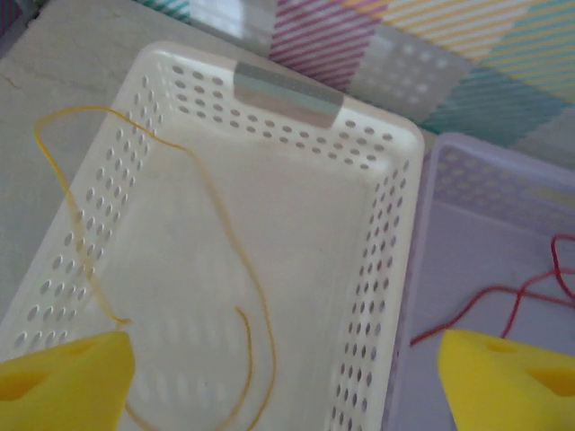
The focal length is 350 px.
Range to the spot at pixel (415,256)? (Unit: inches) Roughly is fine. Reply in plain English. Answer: Seen from the camera, the spot at pixel (415,256) lies at a depth of 9 inches.
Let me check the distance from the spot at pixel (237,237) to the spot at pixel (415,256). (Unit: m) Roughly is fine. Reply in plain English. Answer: The 3D distance between the spot at pixel (237,237) and the spot at pixel (415,256) comes to 0.14 meters.
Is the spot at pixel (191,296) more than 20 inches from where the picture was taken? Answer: nope
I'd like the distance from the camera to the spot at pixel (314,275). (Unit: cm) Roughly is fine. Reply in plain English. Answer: The depth of the spot at pixel (314,275) is 29 centimeters.
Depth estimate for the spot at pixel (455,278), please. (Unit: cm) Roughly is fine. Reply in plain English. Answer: The distance from the camera to the spot at pixel (455,278) is 31 centimeters.
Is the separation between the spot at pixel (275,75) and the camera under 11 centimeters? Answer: nope
